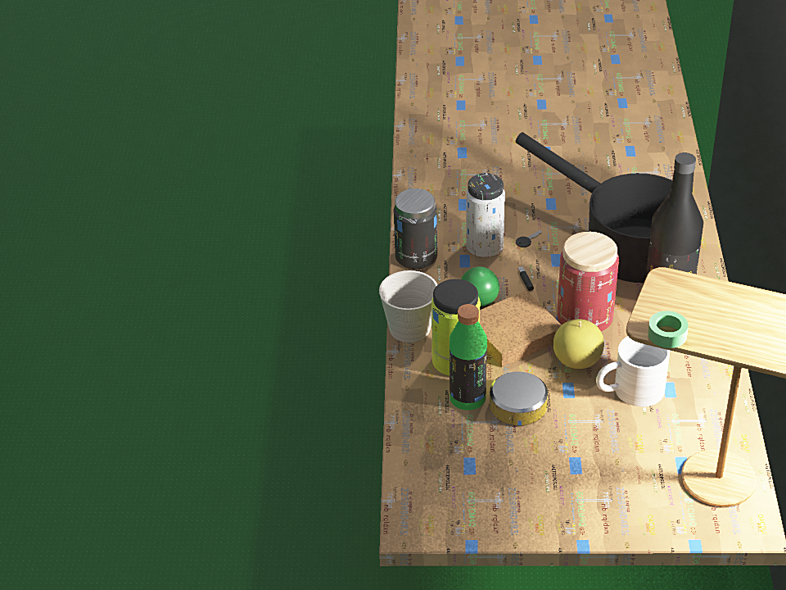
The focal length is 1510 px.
The width across the can at (518, 398) works out to 0.3 feet.
The length of the jar at (415, 229) is about 0.4 feet.
The width across the jar at (415, 229) works out to 0.2 feet.
The distance between the lens and the ball at (483, 283) is 7.8 feet.
The depth of the jar at (415, 229) is 7.9 feet.
